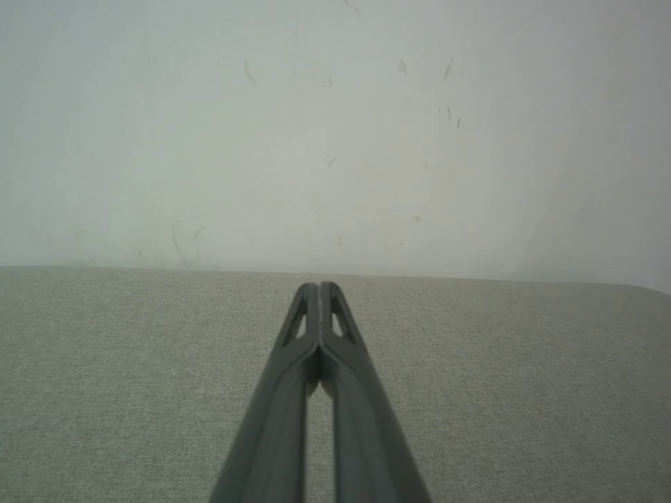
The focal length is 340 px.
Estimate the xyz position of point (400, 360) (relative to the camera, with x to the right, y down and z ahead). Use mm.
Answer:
(55, 95, 298)

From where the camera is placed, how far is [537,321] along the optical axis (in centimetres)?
38.8

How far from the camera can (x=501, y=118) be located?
19.55 inches

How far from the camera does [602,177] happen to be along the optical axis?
1.849 feet

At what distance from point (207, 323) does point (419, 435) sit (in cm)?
20.5

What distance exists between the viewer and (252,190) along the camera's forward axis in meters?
0.510

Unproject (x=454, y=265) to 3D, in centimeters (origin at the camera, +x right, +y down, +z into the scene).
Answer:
(21.2, 2.6, 61.7)

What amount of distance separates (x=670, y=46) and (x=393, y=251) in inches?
20.14

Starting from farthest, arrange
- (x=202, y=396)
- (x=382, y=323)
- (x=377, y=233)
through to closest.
(x=377, y=233) → (x=382, y=323) → (x=202, y=396)

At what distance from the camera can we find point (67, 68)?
40.4 centimetres

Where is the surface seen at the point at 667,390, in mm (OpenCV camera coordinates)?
(304, 127, 303)

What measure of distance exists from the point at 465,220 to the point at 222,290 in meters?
0.406

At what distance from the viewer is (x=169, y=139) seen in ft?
1.513

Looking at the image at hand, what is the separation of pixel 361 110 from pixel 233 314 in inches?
12.69

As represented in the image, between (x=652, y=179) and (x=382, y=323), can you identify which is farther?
(x=652, y=179)

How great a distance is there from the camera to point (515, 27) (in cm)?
43.8

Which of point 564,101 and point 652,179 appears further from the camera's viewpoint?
point 652,179

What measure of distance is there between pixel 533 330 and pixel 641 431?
0.126 metres

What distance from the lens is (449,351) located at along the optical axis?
0.317 metres

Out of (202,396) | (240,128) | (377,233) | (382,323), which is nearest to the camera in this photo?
(202,396)

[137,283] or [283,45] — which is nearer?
[137,283]

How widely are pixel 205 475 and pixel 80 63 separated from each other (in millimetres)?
488

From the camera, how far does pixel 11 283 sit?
35.8cm
